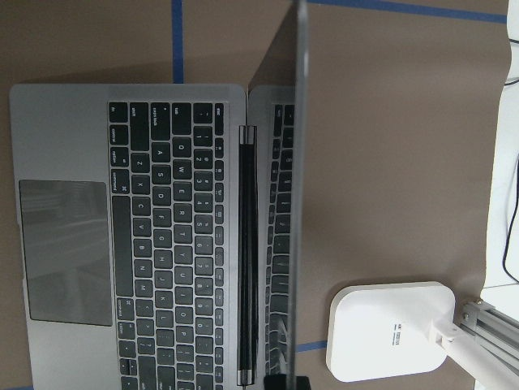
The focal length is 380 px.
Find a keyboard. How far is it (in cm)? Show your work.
Location: (168, 158)
Edges: (112, 246), (225, 245)
Span in pixels = √((225 − 112)² + (246 − 245)²) = 113 px
Real span ≈ 10.5 cm
Distance from the camera = focal length × real span ÷ span in pixels = 380 × 10.5 ÷ 113 = 35.3 cm
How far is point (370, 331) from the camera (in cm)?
43.5
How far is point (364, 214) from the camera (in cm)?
42.7
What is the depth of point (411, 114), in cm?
42.3
